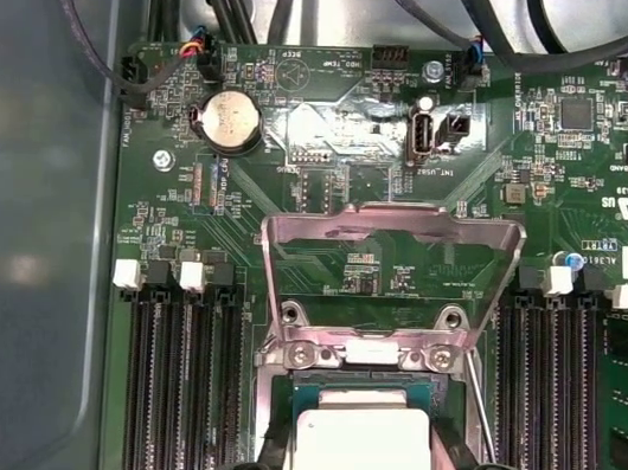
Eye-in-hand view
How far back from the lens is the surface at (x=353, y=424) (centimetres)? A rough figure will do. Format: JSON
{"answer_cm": 14}

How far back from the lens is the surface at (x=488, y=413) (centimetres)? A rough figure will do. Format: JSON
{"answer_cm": 16}

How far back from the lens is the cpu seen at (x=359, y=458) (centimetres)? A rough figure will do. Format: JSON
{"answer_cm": 14}

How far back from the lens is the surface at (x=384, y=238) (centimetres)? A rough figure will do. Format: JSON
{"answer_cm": 16}

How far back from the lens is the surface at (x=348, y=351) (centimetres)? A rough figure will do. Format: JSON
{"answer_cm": 15}

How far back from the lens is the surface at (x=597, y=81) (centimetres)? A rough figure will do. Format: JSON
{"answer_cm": 17}

